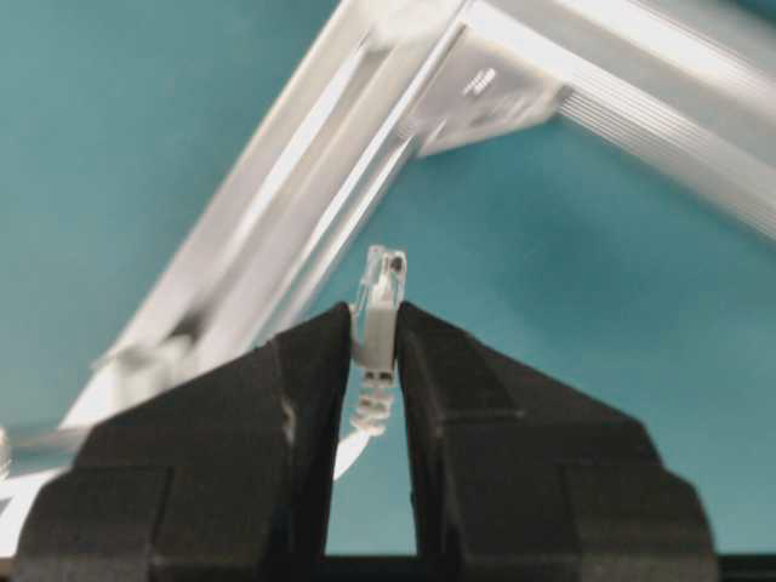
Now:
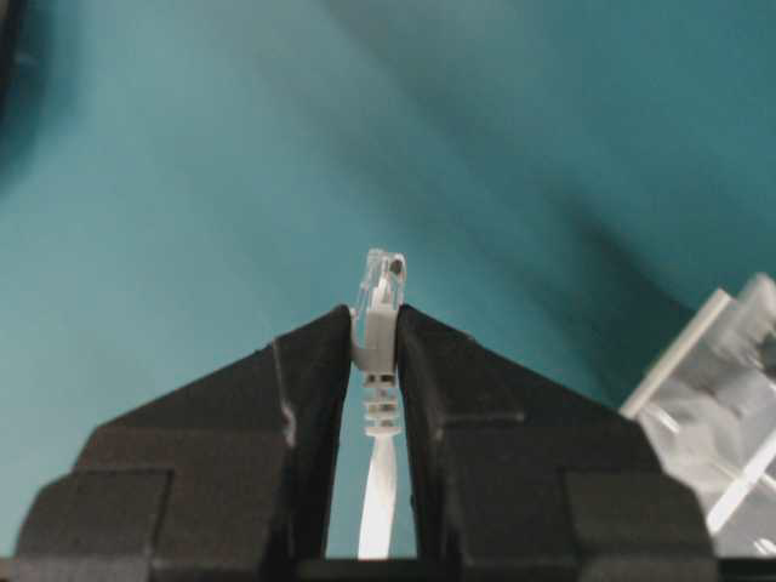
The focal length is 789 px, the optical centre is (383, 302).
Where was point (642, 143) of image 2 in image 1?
out of view
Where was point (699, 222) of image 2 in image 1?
out of view
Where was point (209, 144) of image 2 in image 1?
out of view
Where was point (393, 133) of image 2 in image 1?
out of view
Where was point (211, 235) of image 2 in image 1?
out of view
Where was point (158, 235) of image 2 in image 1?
out of view
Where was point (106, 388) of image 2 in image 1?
out of view
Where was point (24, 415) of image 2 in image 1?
out of view
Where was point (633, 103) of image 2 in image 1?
out of view
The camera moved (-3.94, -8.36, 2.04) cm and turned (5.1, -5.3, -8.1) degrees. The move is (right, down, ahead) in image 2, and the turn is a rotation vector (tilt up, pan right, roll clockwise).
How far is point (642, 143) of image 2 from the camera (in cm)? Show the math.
In image 1: out of view, so can't triangulate
Depth by eye ≈ 22.9 cm
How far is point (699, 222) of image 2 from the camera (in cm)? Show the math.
In image 1: out of view, so can't triangulate
Depth by eye ≈ 22.0 cm
